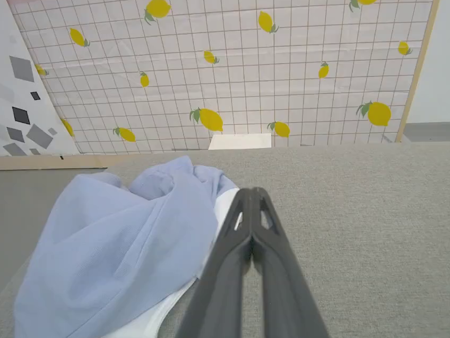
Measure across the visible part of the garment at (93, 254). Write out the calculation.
Actual size ≈ 13.0 cm
Endpoints: (42, 233), (178, 290)
Size in pixels = √((178 − 42)² + (290 − 233)²) = 147 px
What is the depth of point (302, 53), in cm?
75.5
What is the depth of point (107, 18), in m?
0.736
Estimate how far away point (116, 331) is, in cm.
20.3
